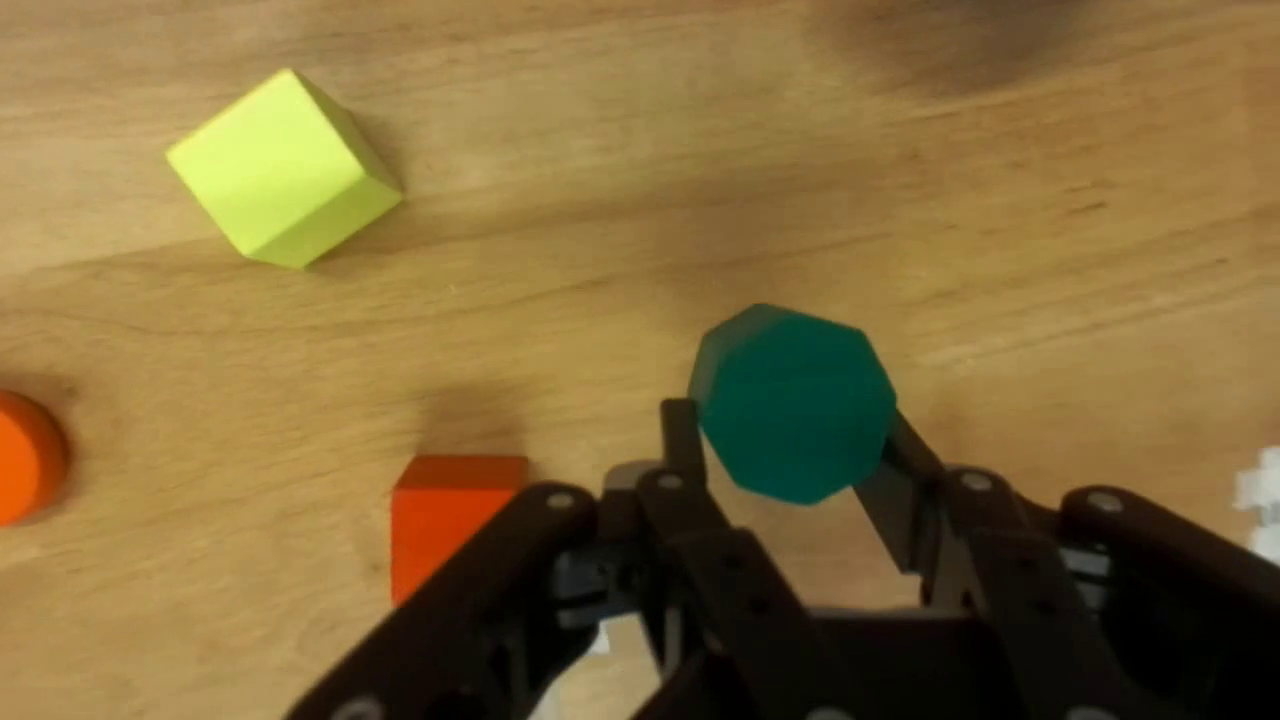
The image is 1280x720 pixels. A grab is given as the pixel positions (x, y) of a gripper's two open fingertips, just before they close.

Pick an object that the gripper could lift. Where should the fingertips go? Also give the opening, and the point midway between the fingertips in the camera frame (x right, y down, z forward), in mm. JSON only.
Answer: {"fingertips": [[214, 242], [401, 112]], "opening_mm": 57, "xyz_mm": [-83, -46, 183]}

